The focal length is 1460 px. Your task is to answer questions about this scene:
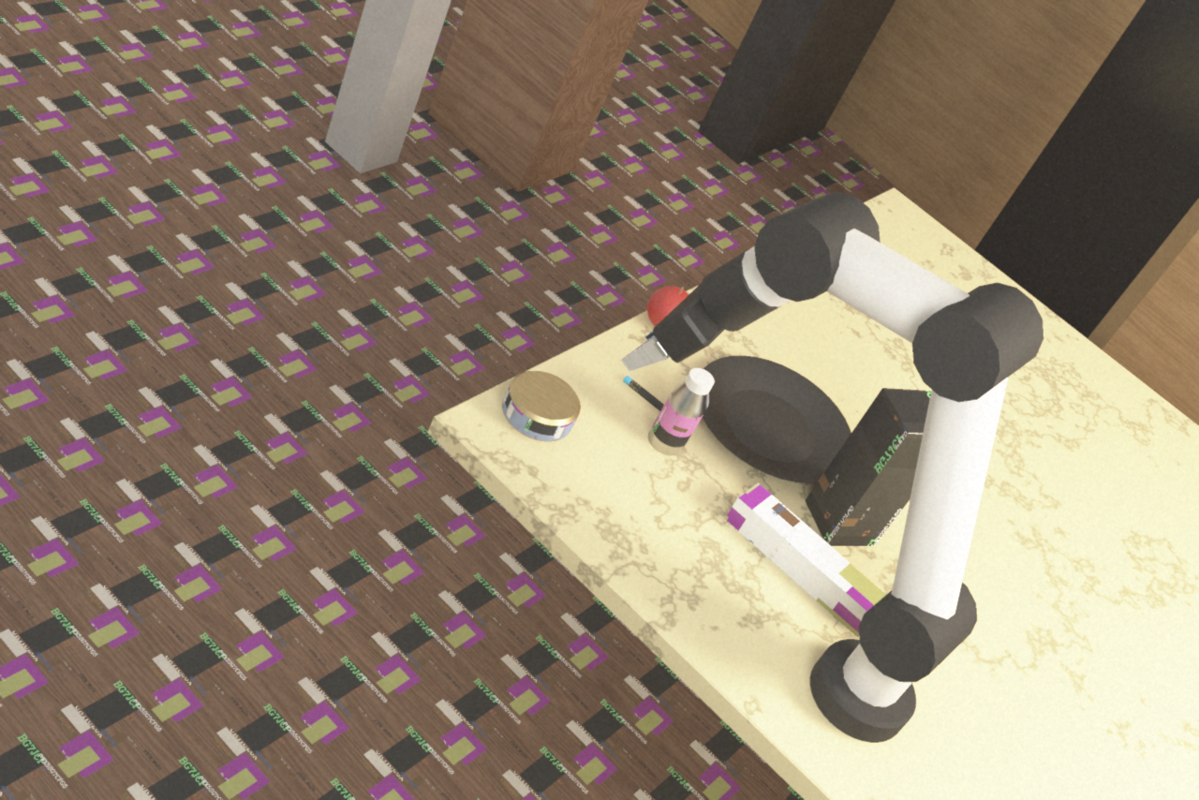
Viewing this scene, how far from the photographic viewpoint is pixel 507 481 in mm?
1572

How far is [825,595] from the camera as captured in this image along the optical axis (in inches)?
63.14

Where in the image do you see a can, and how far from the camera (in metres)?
(540, 406), 1.624 metres

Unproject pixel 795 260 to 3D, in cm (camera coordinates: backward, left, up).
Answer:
(-134.6, -18.1, 12.9)

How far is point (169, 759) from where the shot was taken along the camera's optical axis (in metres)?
2.110

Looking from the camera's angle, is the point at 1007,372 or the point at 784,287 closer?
the point at 1007,372

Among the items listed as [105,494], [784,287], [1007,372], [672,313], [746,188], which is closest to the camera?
[1007,372]

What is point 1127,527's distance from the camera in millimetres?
1927

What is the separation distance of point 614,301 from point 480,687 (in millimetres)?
1143

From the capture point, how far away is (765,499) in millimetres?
1644

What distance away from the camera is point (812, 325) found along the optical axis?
1995 mm

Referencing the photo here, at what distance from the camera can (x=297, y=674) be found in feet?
7.509

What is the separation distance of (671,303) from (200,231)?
1.444m

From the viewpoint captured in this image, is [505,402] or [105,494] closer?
[505,402]

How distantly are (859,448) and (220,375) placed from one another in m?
1.441

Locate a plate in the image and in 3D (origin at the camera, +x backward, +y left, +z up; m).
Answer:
[774,418], at (-1.812, -0.217, -0.023)

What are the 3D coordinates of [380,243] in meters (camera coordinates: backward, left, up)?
(-3.120, 0.468, 0.336)

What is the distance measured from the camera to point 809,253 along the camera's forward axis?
1.334 m

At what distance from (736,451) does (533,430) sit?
258 mm
